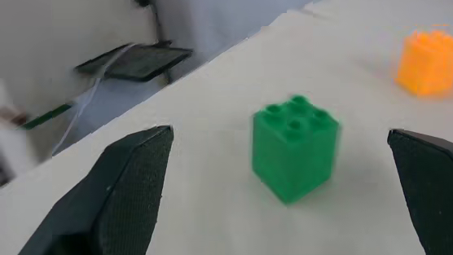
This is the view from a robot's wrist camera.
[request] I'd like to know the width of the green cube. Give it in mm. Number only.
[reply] 51
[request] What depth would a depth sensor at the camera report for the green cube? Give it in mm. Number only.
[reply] 147
